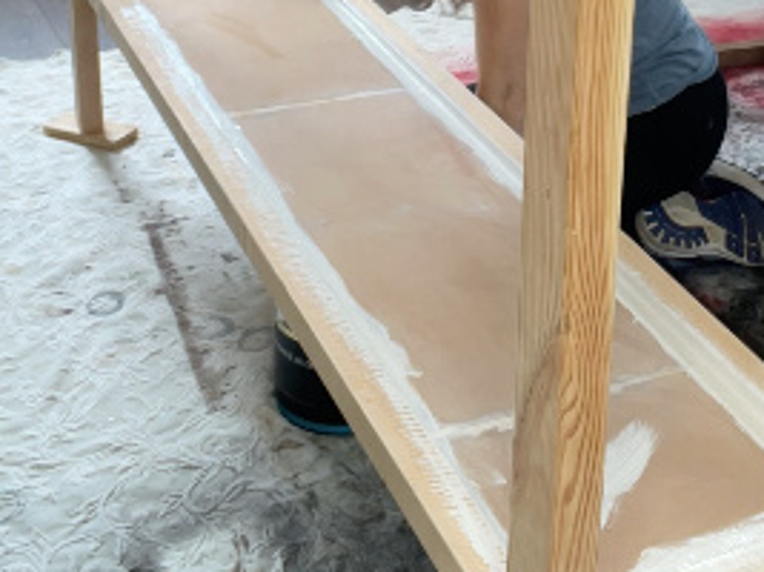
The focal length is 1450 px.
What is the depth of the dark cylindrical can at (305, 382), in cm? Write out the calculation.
Edge pixels: (276, 320), (347, 435)
True size ≈ 16.3 cm
Apparent size = √((347 − 276)² + (435 − 320)²) = 135 px
Depth = focal length × true size ÷ apparent size = 1450 × 16.3 ÷ 135 = 175.1 cm
